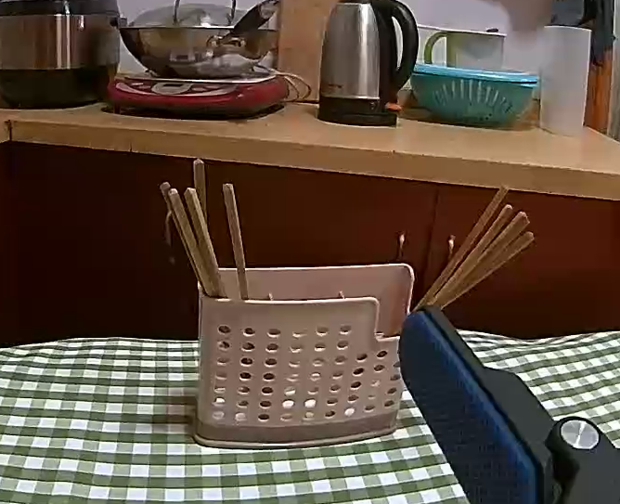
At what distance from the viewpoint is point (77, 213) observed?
91.7 cm

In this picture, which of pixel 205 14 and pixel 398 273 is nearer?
pixel 398 273

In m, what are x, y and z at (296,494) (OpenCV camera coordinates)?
(-0.001, 0.193, 0.429)

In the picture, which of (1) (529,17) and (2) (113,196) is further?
(1) (529,17)

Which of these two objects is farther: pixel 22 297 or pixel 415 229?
pixel 22 297

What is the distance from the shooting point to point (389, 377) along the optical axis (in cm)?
48.6

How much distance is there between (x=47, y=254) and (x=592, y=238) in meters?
0.915

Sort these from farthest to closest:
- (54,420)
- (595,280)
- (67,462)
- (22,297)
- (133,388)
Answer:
(22,297)
(595,280)
(133,388)
(54,420)
(67,462)

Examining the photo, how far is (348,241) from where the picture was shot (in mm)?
854

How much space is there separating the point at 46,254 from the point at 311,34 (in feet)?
2.480

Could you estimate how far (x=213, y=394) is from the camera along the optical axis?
1.489 ft

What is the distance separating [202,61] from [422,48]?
451 mm

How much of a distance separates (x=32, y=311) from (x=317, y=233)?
22.86 inches

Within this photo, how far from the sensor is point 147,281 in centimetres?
93.6

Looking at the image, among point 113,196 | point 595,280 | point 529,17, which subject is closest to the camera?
point 595,280

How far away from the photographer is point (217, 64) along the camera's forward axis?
99.7cm

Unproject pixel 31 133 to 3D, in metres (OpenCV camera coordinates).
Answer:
(-0.470, -0.196, 0.871)

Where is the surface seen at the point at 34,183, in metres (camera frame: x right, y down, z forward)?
(-0.479, -0.113, 0.914)

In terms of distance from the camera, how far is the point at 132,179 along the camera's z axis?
0.878 m

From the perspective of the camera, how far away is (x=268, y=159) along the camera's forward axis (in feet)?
2.680

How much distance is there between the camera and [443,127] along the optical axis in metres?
1.030

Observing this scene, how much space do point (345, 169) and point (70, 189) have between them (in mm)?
466

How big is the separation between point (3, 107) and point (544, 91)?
3.646 feet
